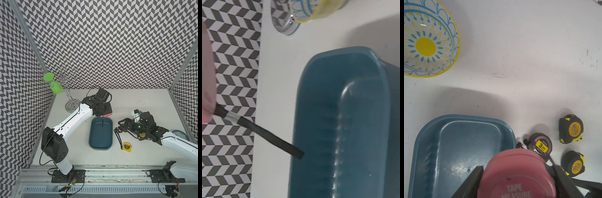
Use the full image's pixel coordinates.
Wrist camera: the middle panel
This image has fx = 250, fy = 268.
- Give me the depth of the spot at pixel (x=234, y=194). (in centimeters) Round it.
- Approximately 68 centimeters.
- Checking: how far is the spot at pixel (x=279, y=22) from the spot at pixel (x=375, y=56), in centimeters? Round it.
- Looks like 34 centimeters.
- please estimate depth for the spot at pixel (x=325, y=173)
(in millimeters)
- It's about 330 millimeters away.
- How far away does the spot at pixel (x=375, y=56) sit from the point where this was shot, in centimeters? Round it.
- Maybe 19 centimeters.
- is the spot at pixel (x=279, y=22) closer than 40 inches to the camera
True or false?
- true
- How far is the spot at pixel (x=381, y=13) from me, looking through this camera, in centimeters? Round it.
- The depth is 28 centimeters.
